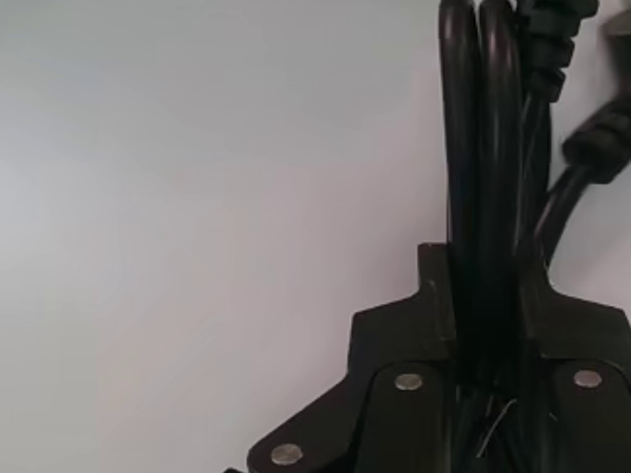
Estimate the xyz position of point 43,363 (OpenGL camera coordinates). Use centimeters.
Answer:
(-9.9, -4.7, -32.6)

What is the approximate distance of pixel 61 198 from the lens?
13.08 inches

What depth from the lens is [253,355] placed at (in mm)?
313

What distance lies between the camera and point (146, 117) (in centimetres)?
33.0

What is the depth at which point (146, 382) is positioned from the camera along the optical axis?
318mm

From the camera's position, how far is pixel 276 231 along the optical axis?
1.039 ft

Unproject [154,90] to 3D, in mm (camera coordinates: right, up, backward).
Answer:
(-59, 55, -331)

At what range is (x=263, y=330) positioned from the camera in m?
0.313

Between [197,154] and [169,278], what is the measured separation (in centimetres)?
4.7

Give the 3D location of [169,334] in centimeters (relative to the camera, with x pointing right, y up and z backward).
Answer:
(-5.2, -3.6, -31.9)

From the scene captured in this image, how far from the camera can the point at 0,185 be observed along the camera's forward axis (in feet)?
1.106

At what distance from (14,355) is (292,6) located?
0.546ft

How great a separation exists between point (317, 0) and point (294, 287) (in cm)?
10.9

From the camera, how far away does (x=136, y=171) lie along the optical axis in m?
0.329

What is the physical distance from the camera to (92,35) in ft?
1.108
